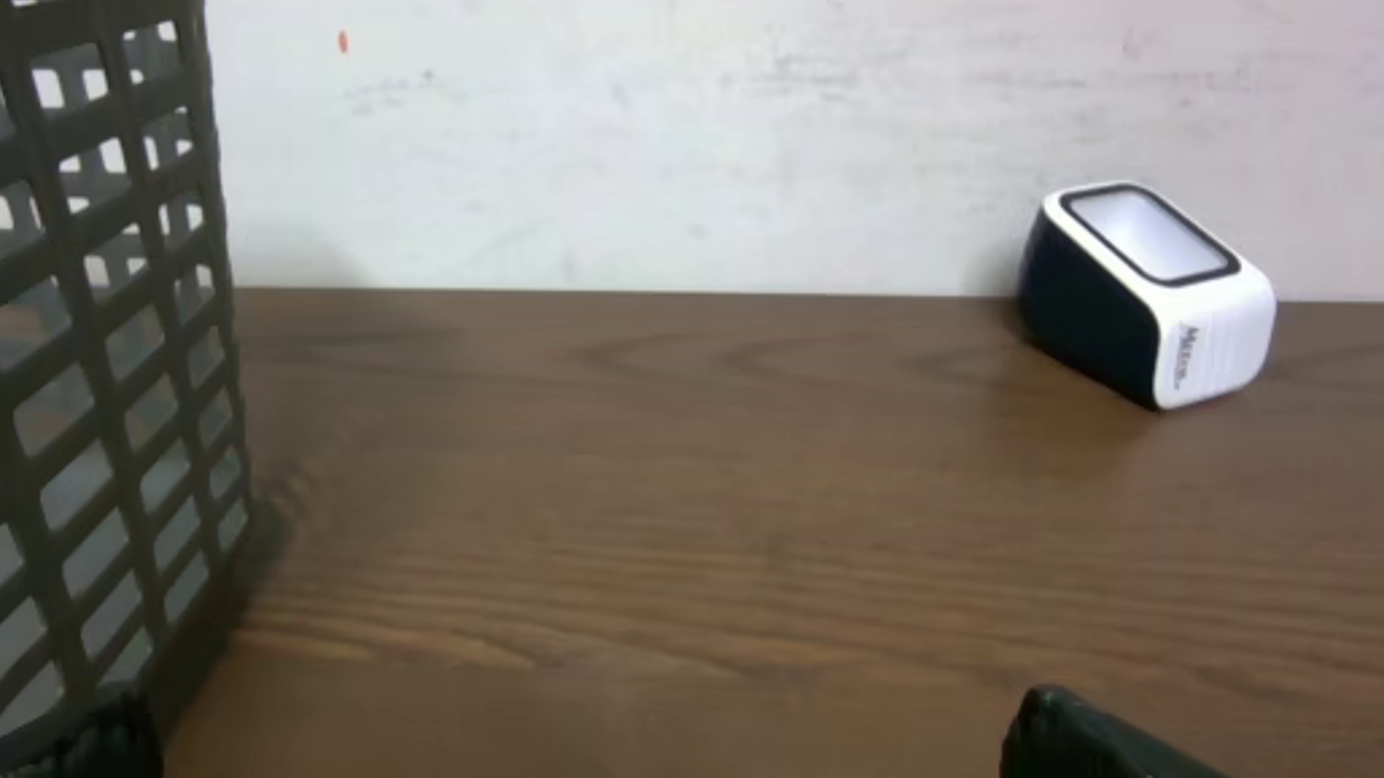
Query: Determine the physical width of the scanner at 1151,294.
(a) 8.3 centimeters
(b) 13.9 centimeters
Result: b
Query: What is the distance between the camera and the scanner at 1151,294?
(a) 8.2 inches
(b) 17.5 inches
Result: b
